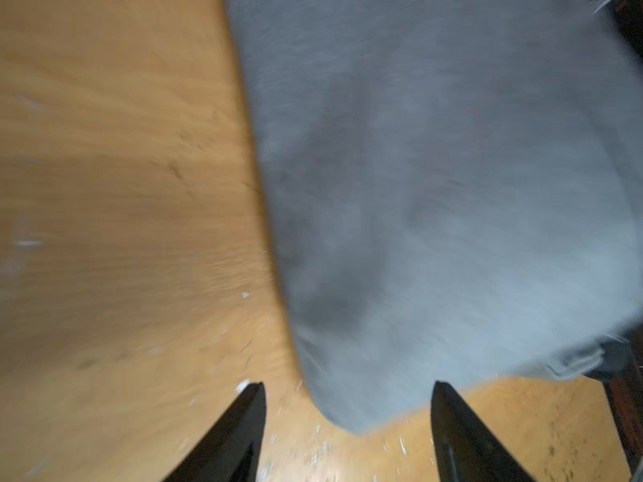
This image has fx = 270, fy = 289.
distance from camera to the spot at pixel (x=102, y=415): 151 mm.
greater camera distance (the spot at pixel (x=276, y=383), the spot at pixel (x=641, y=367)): The spot at pixel (x=641, y=367).
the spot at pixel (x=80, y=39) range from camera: 188 mm.
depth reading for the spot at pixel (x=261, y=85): 210 mm.
